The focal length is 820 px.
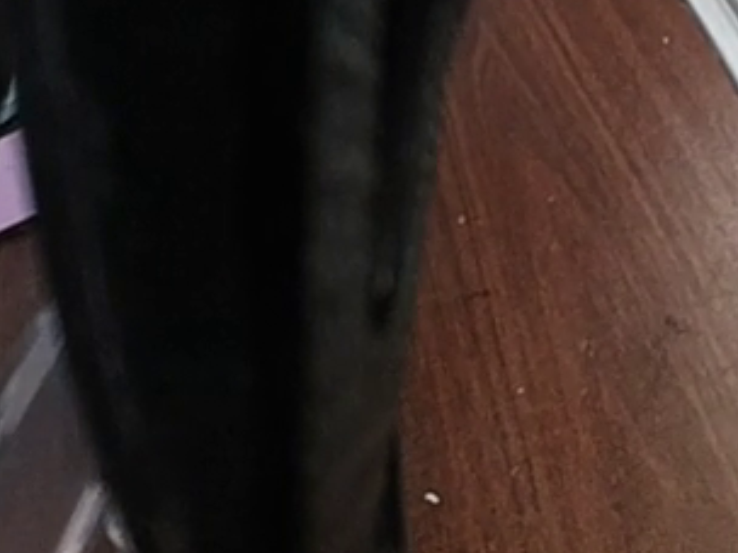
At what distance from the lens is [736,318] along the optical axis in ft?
0.839

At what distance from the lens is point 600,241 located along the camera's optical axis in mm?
287

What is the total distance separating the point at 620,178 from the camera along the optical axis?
0.960 ft

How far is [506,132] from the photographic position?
1.054 feet

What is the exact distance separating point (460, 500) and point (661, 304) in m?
0.096

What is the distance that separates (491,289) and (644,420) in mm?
75

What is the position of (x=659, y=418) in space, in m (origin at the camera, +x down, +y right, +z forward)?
(0.048, 0.095, 0.256)

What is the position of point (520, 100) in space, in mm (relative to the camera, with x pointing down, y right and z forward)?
(-71, 62, 323)

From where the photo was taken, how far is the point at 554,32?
1.079 feet

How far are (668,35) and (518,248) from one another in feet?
0.356

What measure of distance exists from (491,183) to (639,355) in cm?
9.1

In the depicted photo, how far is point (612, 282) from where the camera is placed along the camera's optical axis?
0.916 feet

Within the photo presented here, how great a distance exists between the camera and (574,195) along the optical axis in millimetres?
299

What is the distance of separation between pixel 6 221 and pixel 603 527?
345 millimetres

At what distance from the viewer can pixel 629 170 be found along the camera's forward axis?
0.292 metres

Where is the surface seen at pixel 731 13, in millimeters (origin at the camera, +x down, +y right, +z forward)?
(-103, 148, 296)

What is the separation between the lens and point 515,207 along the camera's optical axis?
1.007 feet
